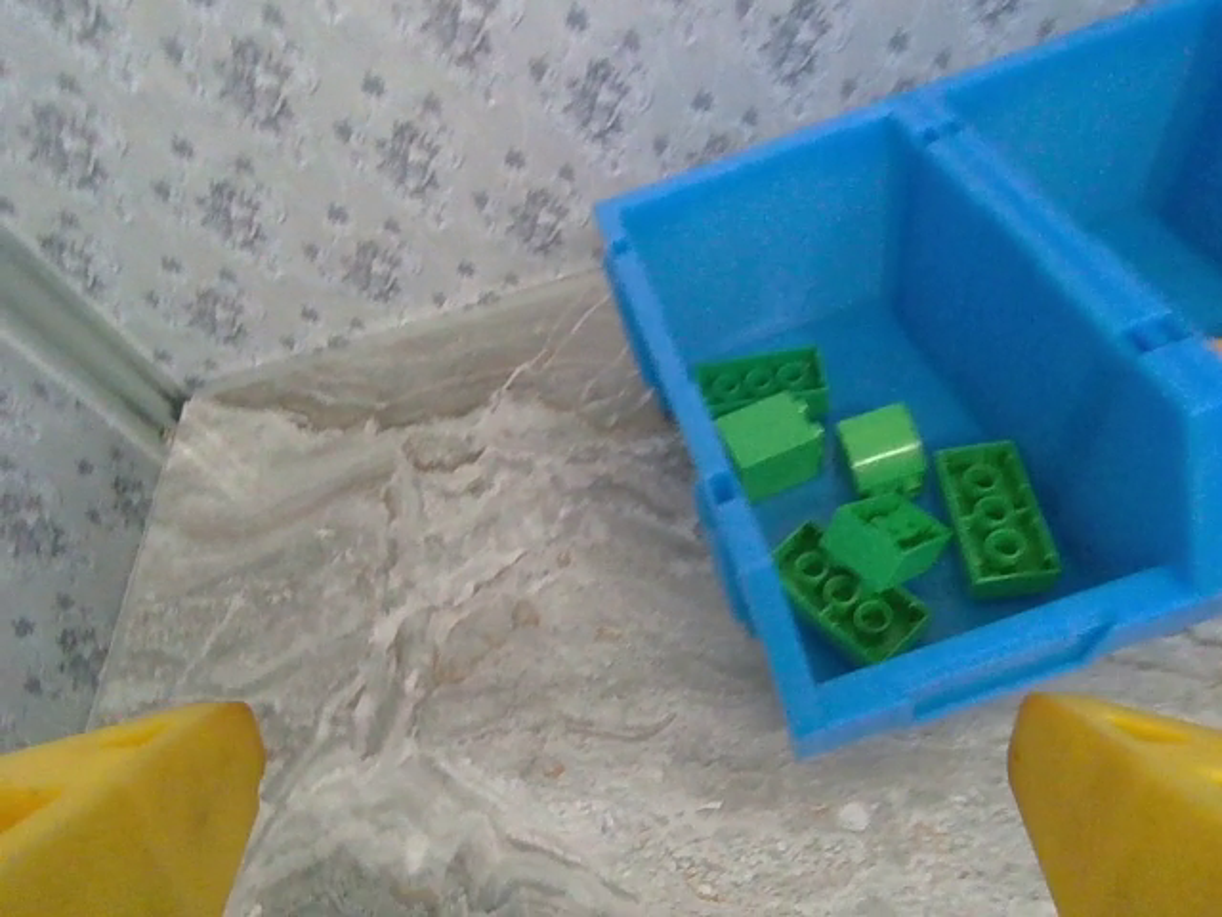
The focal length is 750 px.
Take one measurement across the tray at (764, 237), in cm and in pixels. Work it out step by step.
Real span ≈ 24.5 cm
Opposite edges: (899, 98), (1099, 652)
Span in the image = √((1099 − 899)² + (652 − 98)²) = 589 px
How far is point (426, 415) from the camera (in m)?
0.455
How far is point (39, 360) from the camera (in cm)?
47.0
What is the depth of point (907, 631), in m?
0.295
